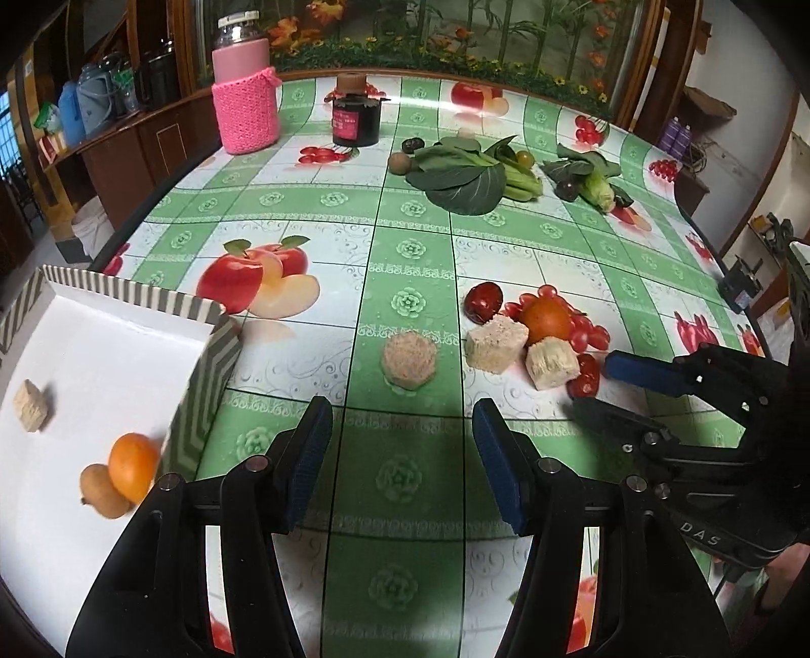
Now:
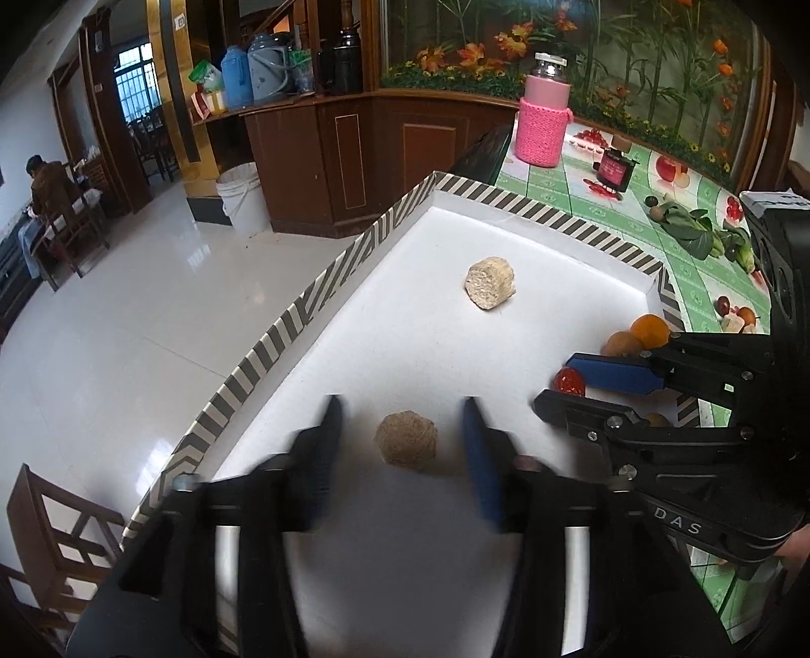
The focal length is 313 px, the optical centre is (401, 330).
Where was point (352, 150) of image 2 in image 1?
[178, 161]
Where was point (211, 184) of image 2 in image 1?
[69, 227]
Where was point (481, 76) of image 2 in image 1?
[297, 51]
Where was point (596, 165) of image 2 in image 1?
[333, 122]
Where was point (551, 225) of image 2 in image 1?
[105, 291]
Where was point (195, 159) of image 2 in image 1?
[54, 202]
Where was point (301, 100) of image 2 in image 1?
[124, 124]
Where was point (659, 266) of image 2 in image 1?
[218, 303]
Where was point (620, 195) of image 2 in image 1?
[357, 152]
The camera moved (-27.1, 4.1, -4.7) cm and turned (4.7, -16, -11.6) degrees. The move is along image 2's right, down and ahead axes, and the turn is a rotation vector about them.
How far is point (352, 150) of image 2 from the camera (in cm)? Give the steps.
Same point in image 1: (178, 161)
Lens distortion: too large to triangulate
Depth by eye ≈ 124.1 cm
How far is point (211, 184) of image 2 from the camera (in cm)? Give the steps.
Same point in image 1: (69, 227)
Lens distortion: too large to triangulate
Depth by eye ≈ 151.8 cm
